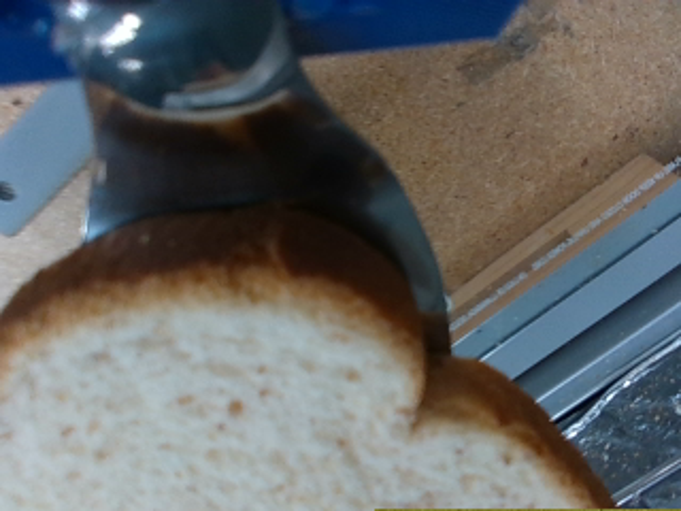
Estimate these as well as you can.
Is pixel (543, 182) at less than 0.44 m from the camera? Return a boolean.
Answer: true
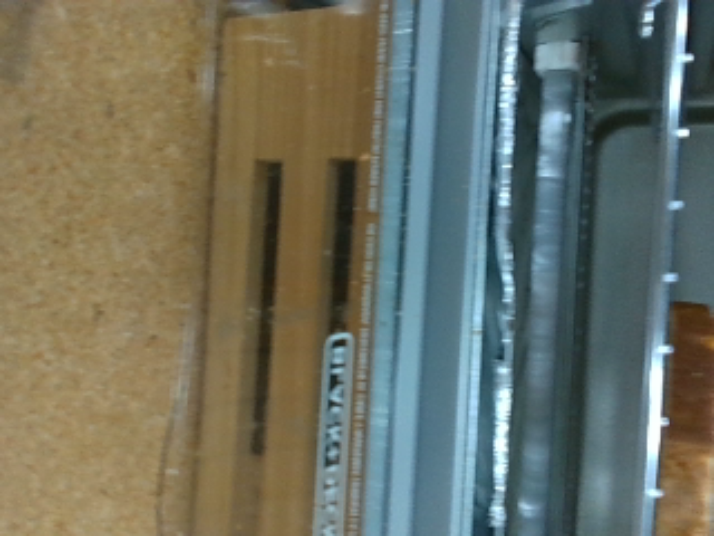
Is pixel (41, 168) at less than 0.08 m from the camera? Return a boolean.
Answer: false
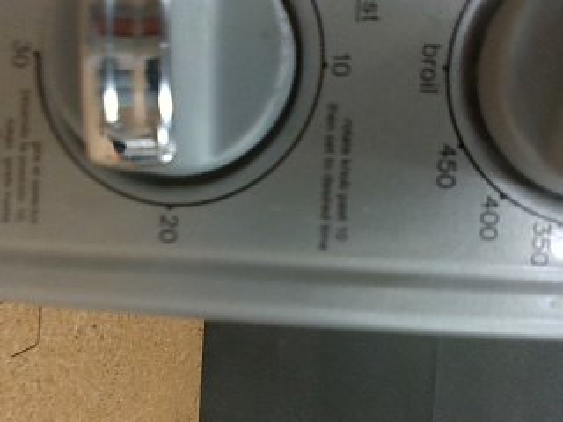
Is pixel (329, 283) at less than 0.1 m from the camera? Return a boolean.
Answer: true
